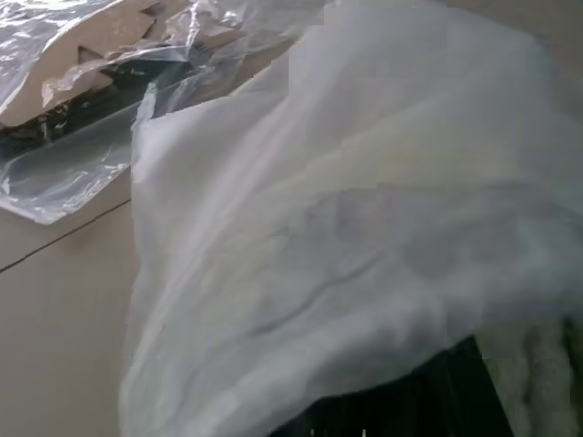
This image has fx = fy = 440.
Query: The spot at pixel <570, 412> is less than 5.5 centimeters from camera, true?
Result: No
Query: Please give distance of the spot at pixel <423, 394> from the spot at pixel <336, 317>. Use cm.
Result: 1.8 centimeters
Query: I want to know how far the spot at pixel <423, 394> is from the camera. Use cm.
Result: 6.5 centimeters
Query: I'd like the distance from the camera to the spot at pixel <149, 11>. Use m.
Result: 0.296 meters
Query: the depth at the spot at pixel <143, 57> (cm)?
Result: 25.8 centimeters
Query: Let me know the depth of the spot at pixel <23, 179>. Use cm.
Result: 20.1 centimeters
